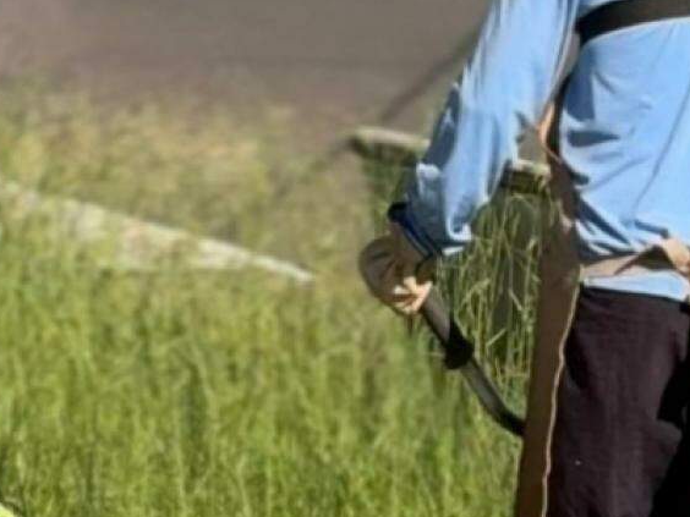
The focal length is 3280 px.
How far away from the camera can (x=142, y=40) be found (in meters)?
16.5

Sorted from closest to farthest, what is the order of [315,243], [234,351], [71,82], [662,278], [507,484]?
1. [662,278]
2. [507,484]
3. [234,351]
4. [315,243]
5. [71,82]

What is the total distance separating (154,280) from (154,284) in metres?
0.05

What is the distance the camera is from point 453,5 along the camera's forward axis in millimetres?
18968

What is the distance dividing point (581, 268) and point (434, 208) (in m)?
0.23

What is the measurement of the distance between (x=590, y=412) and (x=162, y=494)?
179 cm

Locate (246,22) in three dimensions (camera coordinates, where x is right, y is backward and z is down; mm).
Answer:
(-531, -17660, -1274)

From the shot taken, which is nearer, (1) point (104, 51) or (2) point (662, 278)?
(2) point (662, 278)

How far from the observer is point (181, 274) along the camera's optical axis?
7.93 m

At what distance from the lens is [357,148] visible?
765 cm

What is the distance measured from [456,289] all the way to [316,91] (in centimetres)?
896

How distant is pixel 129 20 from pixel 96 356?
10.7 metres

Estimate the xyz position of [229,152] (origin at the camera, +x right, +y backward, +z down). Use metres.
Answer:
(-0.38, -10.76, -0.35)

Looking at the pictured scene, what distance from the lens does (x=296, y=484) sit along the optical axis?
6.02m

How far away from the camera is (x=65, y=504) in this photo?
592cm

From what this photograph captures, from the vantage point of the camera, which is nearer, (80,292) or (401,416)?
(401,416)

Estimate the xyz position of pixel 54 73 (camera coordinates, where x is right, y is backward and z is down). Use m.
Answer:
(-1.16, -13.12, -0.74)

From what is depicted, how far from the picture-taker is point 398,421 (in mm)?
6362

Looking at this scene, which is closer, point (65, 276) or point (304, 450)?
point (304, 450)

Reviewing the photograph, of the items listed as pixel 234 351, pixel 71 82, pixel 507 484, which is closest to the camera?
pixel 507 484

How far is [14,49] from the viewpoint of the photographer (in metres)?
13.5

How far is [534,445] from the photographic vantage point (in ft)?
14.6

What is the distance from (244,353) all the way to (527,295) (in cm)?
200
